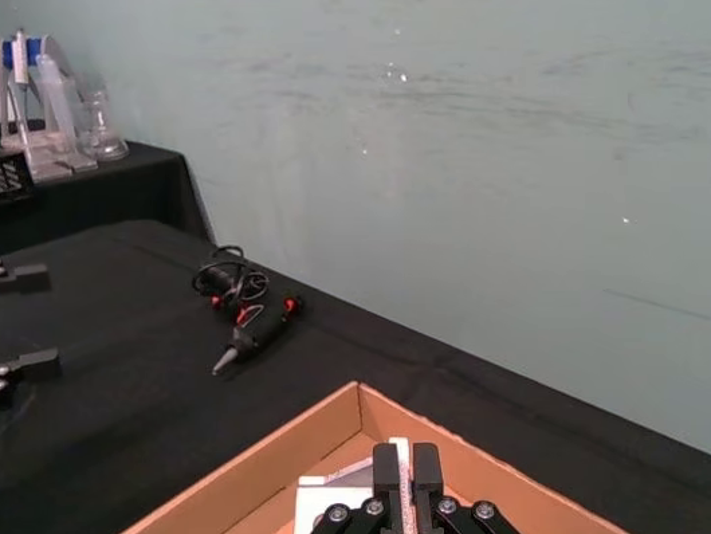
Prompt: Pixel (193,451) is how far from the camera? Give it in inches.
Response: I'd say 14.1 in.

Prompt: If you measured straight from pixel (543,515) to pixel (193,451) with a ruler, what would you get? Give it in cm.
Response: Estimated: 22.6 cm.

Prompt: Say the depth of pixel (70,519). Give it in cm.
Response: Close to 31.2 cm.

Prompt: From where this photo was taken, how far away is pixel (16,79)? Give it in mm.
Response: About 1419 mm.

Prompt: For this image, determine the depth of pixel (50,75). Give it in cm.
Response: That's 113.7 cm.

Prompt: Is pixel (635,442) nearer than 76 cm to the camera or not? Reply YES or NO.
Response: YES

